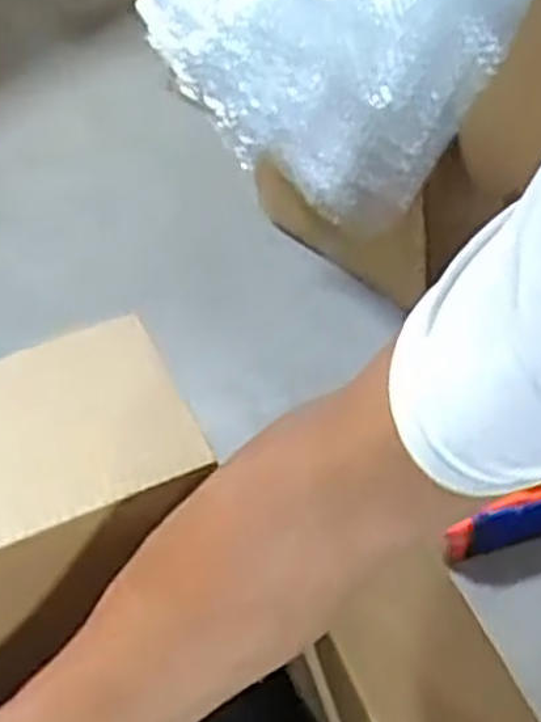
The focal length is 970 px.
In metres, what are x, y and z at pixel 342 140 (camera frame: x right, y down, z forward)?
(0.068, -0.207, 0.902)

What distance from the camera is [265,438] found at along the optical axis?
41.7cm

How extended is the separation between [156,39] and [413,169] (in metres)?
0.400

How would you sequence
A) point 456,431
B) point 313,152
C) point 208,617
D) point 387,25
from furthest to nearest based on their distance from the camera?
point 313,152
point 387,25
point 208,617
point 456,431

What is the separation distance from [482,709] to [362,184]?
0.563m

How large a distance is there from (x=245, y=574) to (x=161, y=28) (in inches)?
33.03

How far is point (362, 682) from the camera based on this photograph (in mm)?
446

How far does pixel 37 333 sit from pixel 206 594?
3.589 feet

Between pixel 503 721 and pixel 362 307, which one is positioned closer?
pixel 503 721

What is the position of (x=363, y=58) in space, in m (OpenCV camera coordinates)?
(0.080, -0.262, 0.827)

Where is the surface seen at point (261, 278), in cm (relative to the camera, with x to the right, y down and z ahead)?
(-1.2, -11.0, 128.2)

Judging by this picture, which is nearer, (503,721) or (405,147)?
(503,721)

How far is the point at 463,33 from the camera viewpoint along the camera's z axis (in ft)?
2.690

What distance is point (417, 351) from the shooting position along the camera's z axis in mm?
345

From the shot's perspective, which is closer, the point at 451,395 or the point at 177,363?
the point at 451,395

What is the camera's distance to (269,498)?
40.4cm

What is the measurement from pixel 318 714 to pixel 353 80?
1.750ft

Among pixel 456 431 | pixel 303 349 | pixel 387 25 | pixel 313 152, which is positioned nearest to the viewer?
pixel 456 431

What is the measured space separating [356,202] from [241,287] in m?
0.400

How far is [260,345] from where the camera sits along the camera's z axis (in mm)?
1189

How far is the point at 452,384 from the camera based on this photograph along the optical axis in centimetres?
32.5

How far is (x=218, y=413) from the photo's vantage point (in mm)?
1164

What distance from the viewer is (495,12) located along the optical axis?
831 mm
